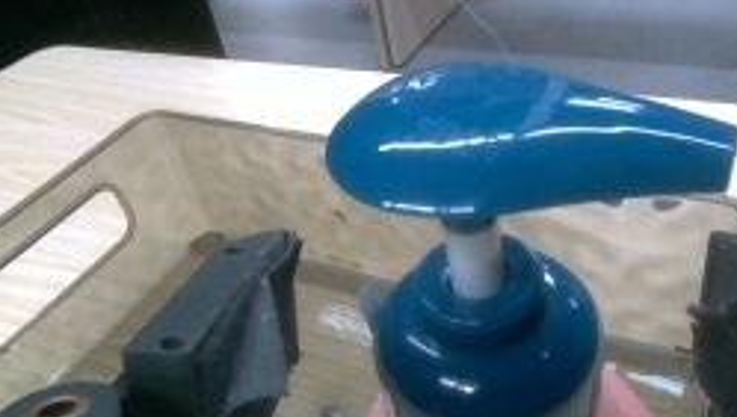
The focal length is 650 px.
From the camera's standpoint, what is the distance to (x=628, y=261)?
231 millimetres

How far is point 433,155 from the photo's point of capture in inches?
2.43

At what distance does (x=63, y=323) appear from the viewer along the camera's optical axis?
0.293 m

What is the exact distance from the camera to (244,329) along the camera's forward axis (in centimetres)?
8.2

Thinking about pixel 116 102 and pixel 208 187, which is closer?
pixel 208 187

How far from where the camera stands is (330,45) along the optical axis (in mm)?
2126

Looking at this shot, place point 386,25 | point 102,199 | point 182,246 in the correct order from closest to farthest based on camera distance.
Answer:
point 182,246 → point 102,199 → point 386,25

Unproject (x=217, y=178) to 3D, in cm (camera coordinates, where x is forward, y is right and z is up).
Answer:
(32.2, -7.2, 1.4)

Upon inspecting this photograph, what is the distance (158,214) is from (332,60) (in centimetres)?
178.2

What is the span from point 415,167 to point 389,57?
186.6cm

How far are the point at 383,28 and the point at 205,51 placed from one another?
1.682 feet

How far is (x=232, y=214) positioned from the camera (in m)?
0.337

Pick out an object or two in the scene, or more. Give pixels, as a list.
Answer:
- clear smoky bin [1, 317]

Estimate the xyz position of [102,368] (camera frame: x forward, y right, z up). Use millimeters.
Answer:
(294, -116, -70)

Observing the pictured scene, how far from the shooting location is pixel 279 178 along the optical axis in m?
0.299

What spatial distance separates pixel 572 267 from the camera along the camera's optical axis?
0.812ft

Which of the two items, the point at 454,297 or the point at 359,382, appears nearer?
the point at 454,297
